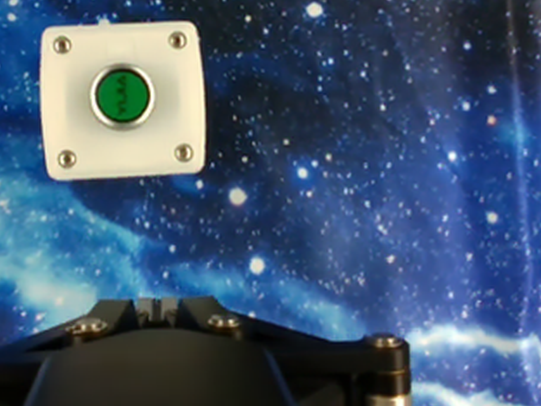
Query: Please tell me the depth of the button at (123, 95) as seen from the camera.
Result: about 340 mm
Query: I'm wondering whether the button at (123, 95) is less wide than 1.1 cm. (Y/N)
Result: N
